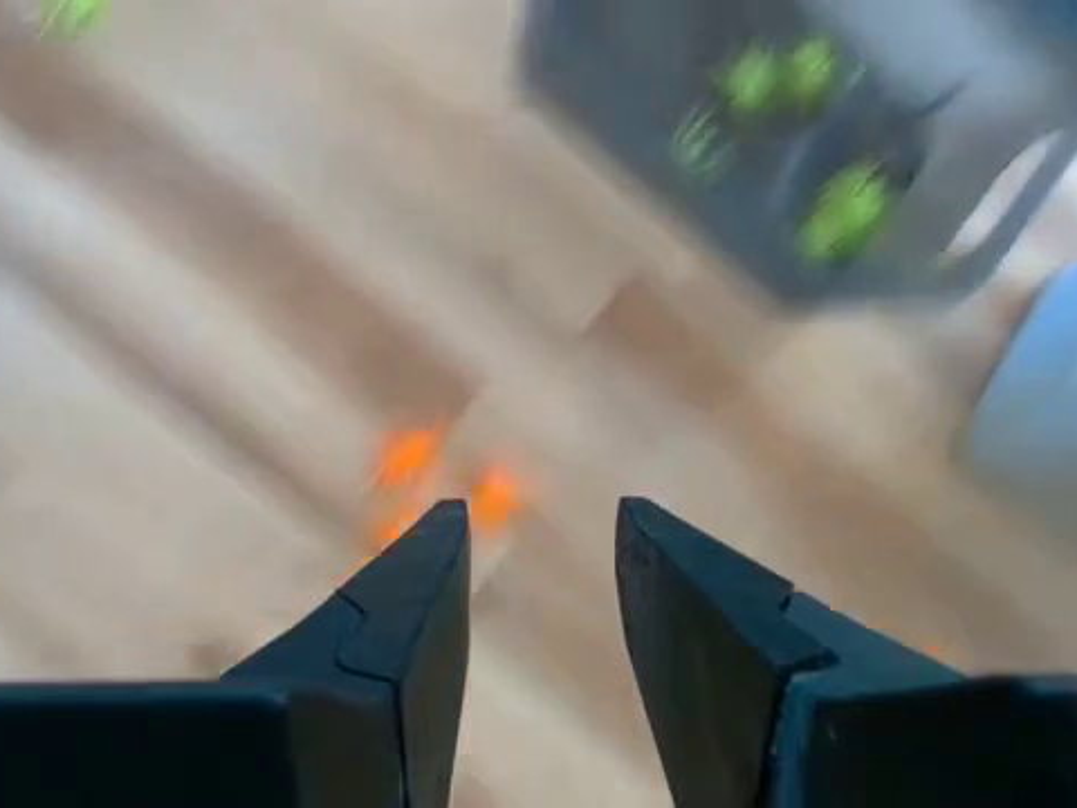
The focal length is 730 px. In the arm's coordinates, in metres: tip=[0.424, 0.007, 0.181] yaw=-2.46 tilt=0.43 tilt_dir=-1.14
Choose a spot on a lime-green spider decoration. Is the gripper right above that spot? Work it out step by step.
Lime-green spider decoration: pixel (842, 225)
Where the gripper would land: (456, 474)
Error right in the image: about 0.171 m
Error up in the image: about 0.111 m
Image right, in the arm's axes = (cos(yaw), sin(yaw)) = (cos(-2.46), sin(-2.46)) = (-0.777, -0.630)
Image up, in the arm's axes = (-sin(yaw), cos(yaw)) = (0.630, -0.777)
Move = error right * image right + error up * image up = 0.171 * (-0.777, -0.630) + 0.111 * (0.630, -0.777) = (-0.063, -0.194) m
New position = tip + move = (0.424, 0.007) + (-0.063, -0.194) = (0.361, -0.187) m
Distance to move = sqrt((-0.063)^2 + (-0.194)^2) = 0.204 m
Lined up (within 0.02 m)? 0.204 >= 0.02, so no
